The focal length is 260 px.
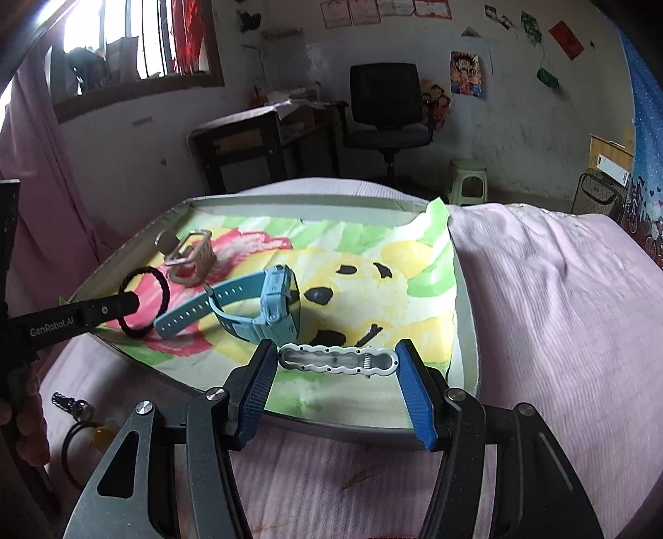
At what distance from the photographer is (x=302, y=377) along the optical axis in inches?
5.56

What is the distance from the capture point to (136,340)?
0.150 m

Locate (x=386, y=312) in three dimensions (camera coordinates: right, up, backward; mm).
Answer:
(39, -24, -184)

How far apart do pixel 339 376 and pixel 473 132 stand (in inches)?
82.92

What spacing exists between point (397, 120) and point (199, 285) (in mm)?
1661

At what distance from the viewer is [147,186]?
0.656 m

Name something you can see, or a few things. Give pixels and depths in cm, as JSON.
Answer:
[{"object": "green stool", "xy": [470, 178], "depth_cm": 136.4}, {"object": "watch", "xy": [274, 307], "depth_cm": 13.8}, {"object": "black office chair", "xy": [385, 108], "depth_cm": 135.0}, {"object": "dark desk", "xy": [257, 137], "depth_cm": 80.0}, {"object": "white wavy hair clip", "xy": [338, 362], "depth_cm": 11.3}]

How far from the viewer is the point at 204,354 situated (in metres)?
0.152

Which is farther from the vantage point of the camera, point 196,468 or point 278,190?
point 278,190

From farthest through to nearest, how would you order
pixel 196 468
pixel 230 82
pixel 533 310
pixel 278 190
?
pixel 230 82, pixel 278 190, pixel 533 310, pixel 196 468

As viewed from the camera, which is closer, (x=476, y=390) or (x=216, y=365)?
(x=476, y=390)

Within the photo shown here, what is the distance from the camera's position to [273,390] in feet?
0.441

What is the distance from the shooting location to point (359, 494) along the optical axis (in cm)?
9.1

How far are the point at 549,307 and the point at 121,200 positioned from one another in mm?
992

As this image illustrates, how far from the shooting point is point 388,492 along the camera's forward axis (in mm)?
91

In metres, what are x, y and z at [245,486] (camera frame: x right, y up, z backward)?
(-0.045, -0.106, -0.093)

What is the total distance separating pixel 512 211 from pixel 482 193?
1286 mm

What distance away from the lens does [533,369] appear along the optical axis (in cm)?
14.1
